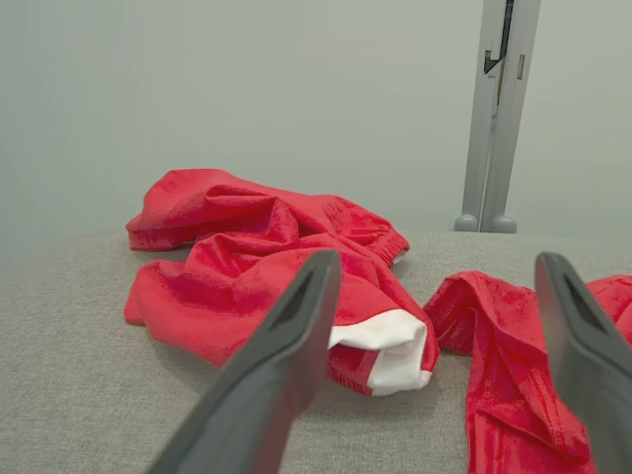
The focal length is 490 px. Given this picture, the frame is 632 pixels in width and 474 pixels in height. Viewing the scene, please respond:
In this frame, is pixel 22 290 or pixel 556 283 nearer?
pixel 556 283

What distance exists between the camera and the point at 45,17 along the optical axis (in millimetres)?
746

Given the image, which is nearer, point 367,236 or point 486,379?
point 486,379

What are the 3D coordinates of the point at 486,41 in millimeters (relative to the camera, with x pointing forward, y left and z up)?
(667, -244, 285)

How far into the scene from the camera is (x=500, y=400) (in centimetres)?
25.1

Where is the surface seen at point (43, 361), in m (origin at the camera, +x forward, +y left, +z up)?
(0.336, 0.166, -0.077)

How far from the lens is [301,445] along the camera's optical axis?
254 millimetres

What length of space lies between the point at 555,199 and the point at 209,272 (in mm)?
647

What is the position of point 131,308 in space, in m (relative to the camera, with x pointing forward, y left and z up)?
(0.359, 0.121, -0.049)

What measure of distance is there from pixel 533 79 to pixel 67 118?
0.702 metres

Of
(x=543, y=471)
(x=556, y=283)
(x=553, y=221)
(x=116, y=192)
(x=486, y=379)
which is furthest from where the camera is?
(x=116, y=192)

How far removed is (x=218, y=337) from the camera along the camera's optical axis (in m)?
0.268

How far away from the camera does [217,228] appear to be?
0.365 m

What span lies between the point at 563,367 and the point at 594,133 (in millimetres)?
760

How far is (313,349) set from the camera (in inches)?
3.38

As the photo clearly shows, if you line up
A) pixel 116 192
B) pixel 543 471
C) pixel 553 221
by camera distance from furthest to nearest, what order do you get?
pixel 116 192
pixel 553 221
pixel 543 471

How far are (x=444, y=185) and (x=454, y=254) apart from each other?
1.239 feet

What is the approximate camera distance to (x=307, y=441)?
10.05 inches

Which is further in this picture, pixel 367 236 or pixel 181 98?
pixel 181 98

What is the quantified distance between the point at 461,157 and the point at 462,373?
20.90 inches

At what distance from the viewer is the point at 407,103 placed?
2.380ft

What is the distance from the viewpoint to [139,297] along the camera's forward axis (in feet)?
1.111

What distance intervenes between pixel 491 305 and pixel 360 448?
10.1 cm
